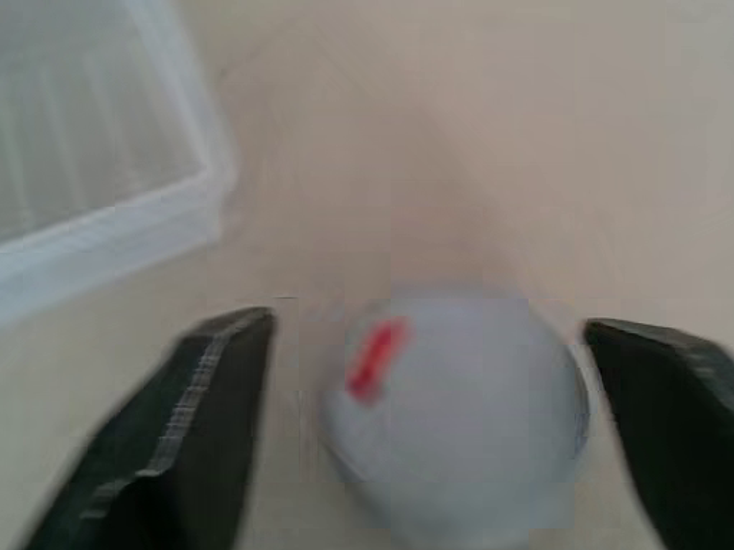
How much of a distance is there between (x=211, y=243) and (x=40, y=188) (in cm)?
5.3

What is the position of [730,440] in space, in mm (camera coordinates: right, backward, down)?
(42, -64, 19)

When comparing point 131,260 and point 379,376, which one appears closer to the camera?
point 379,376

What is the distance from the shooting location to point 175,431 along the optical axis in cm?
6.3

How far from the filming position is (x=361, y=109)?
0.563 ft

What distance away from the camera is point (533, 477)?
9.0cm

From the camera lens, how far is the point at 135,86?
0.172 m

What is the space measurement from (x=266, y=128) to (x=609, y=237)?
99mm

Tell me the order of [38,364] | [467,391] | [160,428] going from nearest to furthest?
[160,428] → [467,391] → [38,364]

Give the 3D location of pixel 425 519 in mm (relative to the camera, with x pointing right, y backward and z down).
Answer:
(9, -91, 39)

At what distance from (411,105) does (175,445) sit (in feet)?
0.447

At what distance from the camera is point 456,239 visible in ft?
0.481

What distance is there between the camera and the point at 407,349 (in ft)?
0.309

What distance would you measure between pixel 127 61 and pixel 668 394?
0.575 feet

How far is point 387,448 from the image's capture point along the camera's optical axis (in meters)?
0.089

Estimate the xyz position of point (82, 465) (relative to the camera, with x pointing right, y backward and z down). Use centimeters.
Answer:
(-3.0, -6.1, 2.0)

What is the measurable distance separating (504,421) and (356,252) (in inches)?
2.65

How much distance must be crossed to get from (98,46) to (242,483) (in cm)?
15.8

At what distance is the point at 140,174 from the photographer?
6.09 inches

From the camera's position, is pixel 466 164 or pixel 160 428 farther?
pixel 466 164

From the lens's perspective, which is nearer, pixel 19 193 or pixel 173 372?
pixel 173 372

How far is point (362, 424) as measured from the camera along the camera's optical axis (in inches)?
3.63

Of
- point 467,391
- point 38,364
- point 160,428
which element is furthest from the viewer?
point 38,364
